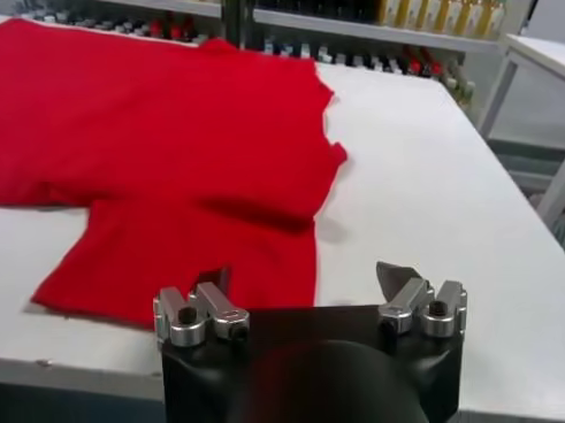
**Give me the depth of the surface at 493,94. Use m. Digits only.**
1.22

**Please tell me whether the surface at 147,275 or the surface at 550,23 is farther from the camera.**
surface at 550,23

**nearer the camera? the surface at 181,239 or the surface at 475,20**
surface at 181,239

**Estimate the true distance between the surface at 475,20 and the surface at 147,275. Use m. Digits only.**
1.44

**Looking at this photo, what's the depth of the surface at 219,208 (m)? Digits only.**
0.31

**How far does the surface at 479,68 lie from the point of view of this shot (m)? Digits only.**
1.35

